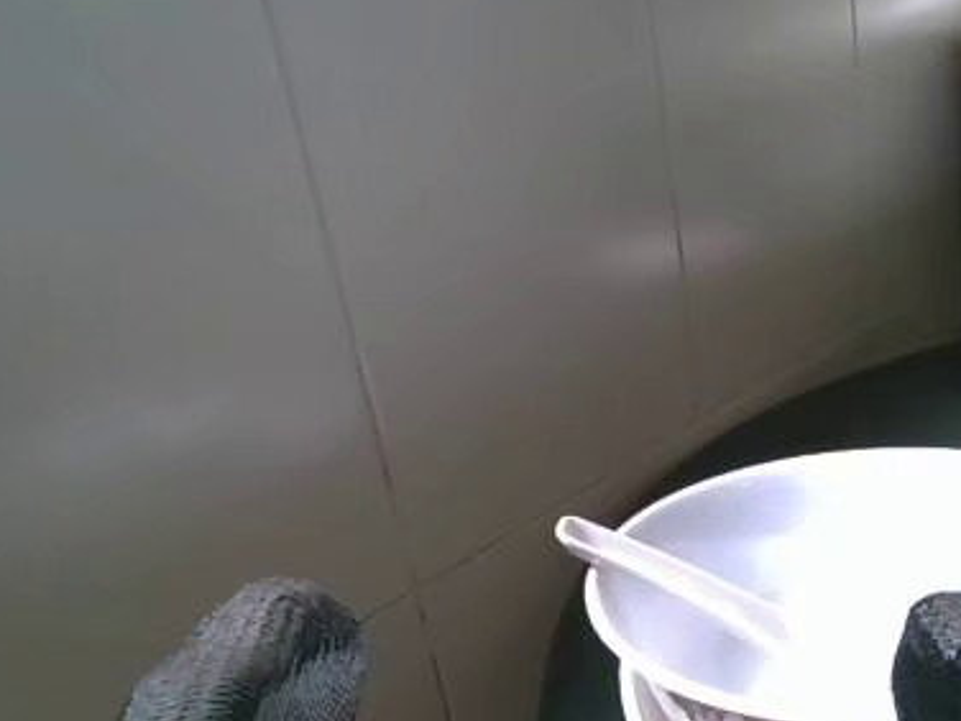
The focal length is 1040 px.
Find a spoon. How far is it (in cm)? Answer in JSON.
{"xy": [727, 604], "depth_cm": 26.3}
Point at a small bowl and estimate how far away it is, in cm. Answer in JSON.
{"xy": [834, 535], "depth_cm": 30.8}
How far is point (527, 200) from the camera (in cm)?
41.6
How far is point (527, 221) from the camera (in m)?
0.418
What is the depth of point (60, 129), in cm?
27.6
